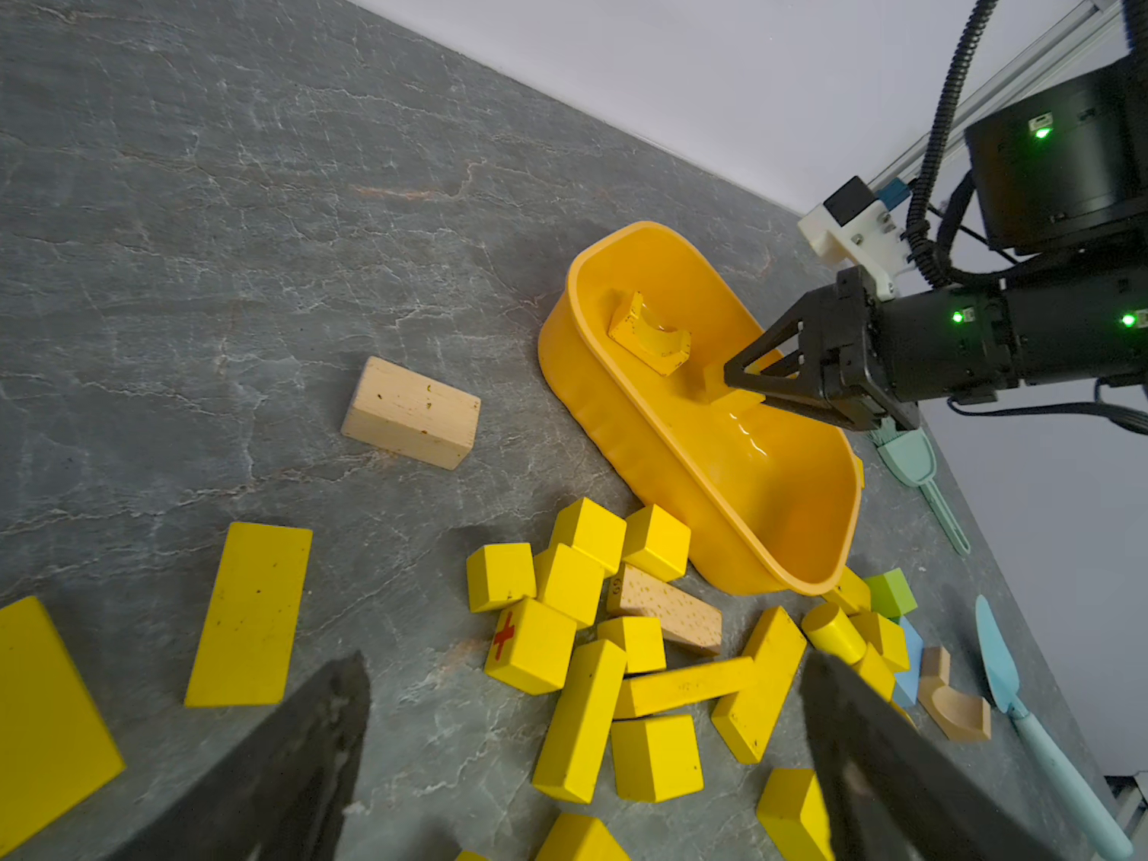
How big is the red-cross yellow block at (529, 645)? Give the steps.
Physical size ≈ 3.6 cm
Edges: (494, 634), (569, 659)
Size in the image = √((569 − 494)² + (659 − 634)²) = 79 px
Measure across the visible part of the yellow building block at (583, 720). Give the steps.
Physical size ≈ 2.7 cm
Edges: (554, 713), (609, 727)
Size in the image = √((609 − 554)² + (727 − 713)²) = 57 px
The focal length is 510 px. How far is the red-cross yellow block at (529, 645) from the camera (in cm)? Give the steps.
Distance = focal length × physical size / size in the image = 510 × 3.6 / 79 = 23.2 cm
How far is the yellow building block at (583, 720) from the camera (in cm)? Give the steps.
Distance = focal length × physical size / size in the image = 510 × 2.7 / 57 = 24.2 cm
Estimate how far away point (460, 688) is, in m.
0.23
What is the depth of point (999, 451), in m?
0.61
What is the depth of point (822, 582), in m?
0.30
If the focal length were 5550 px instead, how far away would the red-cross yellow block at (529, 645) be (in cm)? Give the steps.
Distance = focal length × physical size / size in the image = 5550 × 3.6 / 79 = 252.9 cm
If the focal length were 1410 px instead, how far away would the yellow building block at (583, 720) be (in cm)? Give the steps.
Distance = focal length × physical size / size in the image = 1410 × 2.7 / 57 = 66.8 cm
